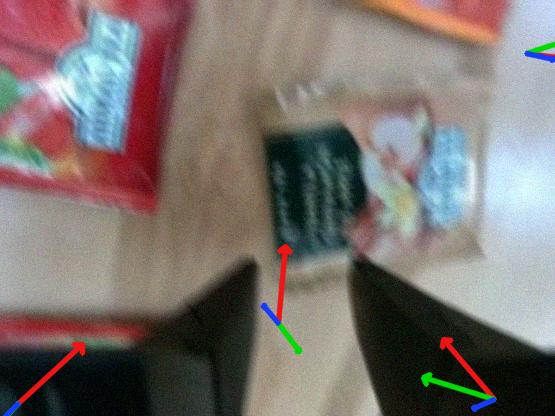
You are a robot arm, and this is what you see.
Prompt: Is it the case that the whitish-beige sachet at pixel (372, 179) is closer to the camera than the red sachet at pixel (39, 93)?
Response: No.

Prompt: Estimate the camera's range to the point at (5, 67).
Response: 9.3 centimetres.

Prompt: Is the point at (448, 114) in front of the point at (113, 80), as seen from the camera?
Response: No.

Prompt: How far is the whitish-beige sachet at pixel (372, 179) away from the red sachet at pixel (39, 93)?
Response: 10.3 centimetres.

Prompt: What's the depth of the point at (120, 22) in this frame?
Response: 9.7 centimetres.

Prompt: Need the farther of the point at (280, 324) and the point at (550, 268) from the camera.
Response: The point at (550, 268).

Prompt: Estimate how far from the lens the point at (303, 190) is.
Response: 12.5 centimetres.

